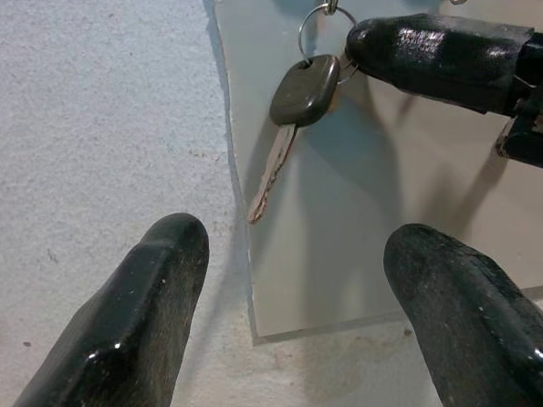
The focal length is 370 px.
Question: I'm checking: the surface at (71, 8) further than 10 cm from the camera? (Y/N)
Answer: Y

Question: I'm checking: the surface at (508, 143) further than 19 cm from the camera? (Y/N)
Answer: N

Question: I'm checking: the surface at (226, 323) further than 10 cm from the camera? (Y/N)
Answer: Y

